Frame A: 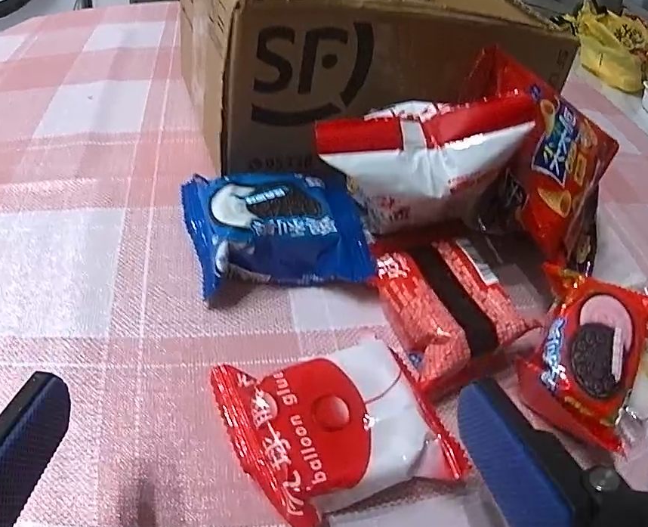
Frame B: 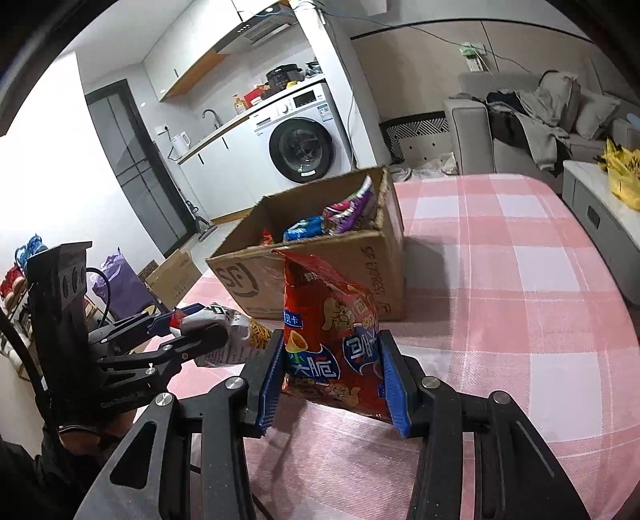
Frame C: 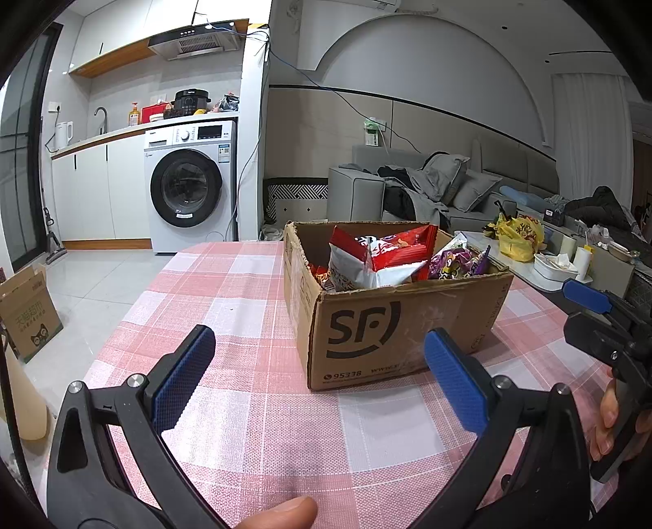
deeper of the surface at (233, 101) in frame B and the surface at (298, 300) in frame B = surface at (233, 101) in frame B
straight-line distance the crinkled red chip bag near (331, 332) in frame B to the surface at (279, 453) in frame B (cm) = 18.0
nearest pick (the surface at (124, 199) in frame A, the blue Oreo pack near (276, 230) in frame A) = blue Oreo pack near (276, 230) in frame A
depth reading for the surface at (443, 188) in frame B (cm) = 48.6
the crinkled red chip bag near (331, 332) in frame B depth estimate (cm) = 10.6
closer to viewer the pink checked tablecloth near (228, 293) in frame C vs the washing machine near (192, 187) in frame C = pink checked tablecloth
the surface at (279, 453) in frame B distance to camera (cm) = 19.3
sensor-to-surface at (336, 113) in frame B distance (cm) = 154.9
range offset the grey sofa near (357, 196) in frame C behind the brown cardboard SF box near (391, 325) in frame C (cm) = 151.2
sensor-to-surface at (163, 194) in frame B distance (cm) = 237.9
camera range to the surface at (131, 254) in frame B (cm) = 146.3
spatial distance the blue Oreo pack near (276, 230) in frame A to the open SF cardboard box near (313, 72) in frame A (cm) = 8.6
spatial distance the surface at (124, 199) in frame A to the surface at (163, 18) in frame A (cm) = 36.7
